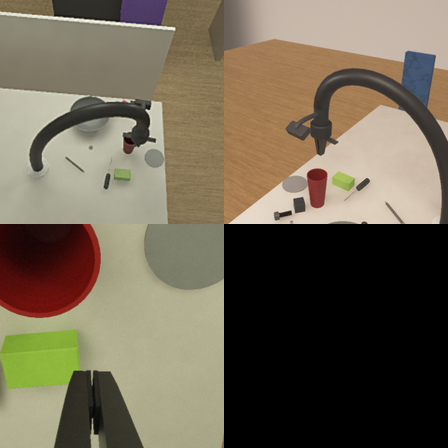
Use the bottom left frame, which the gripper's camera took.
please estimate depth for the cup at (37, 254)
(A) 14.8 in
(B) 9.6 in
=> B
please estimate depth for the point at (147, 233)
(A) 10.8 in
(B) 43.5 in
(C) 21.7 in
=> A
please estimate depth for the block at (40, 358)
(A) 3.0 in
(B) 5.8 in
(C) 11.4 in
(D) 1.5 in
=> C
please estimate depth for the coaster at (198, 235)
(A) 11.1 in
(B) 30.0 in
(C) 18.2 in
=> A
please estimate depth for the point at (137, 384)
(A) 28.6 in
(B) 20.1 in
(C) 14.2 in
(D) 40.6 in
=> C
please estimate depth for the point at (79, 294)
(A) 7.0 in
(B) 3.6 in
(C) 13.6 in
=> A
